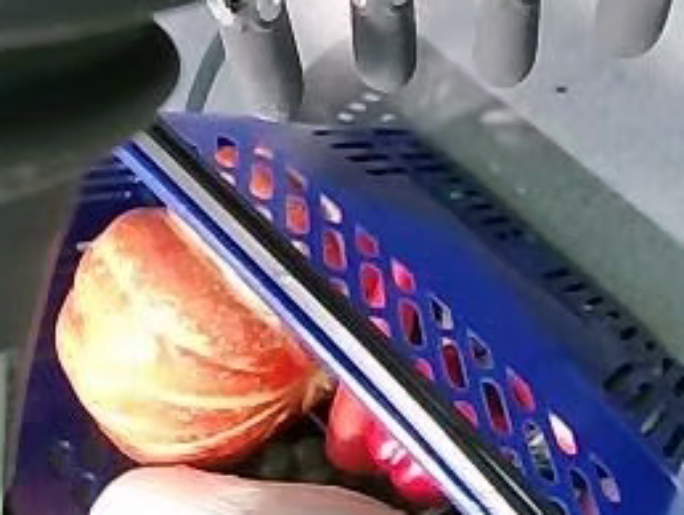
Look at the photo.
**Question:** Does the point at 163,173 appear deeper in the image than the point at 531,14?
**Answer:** Yep

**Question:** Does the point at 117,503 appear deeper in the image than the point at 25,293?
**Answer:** Yep

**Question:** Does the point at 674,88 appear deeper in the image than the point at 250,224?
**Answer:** Yep

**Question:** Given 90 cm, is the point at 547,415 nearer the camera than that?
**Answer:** Yep

